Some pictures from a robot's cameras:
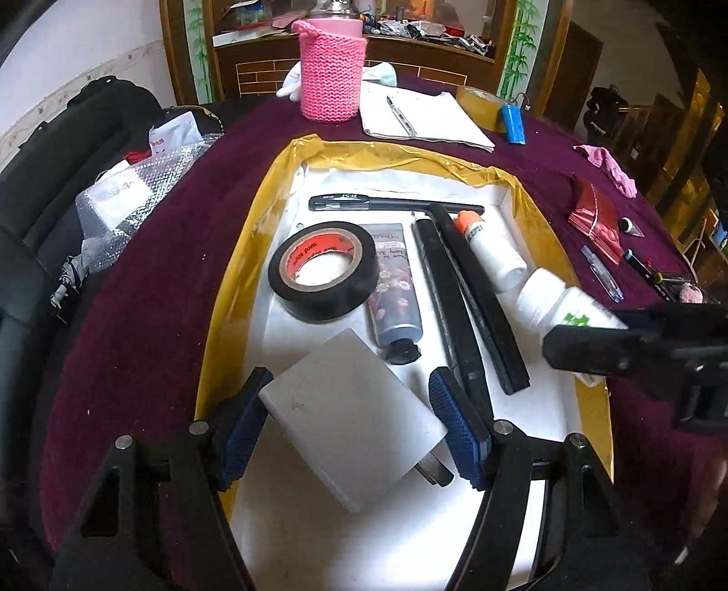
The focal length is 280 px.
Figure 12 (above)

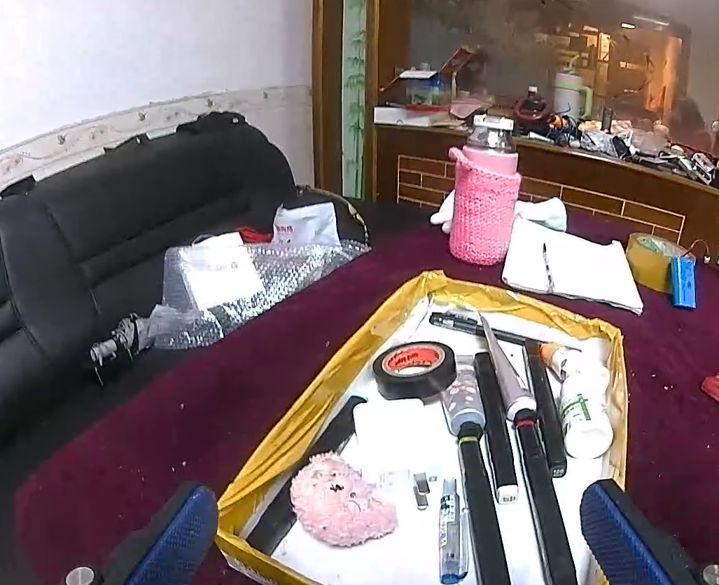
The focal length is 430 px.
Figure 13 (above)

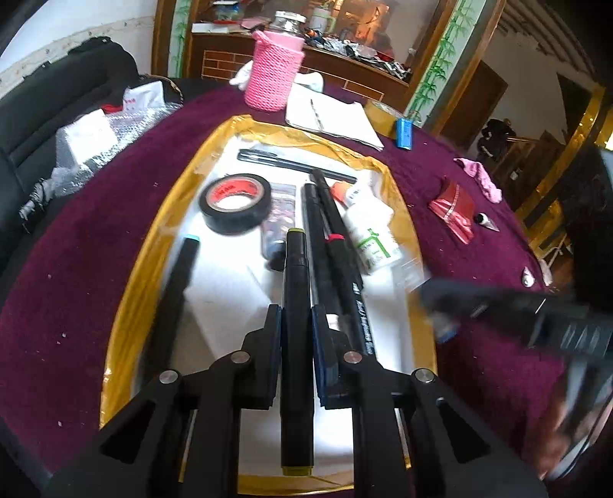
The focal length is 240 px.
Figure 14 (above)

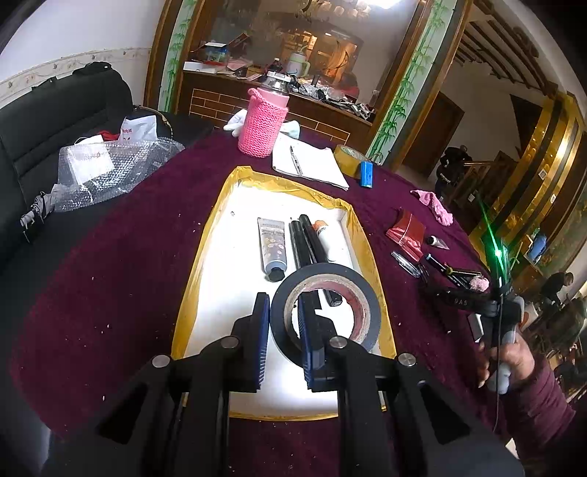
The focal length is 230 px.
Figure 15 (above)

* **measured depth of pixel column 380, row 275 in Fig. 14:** 195 mm
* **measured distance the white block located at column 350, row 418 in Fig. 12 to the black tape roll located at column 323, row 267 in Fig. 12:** 101 mm
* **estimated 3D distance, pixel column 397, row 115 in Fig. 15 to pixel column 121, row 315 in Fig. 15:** 1609 mm
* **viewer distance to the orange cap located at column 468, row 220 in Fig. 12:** 182 mm
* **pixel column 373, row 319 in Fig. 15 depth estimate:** 113 mm
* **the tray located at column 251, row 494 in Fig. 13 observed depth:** 199 mm
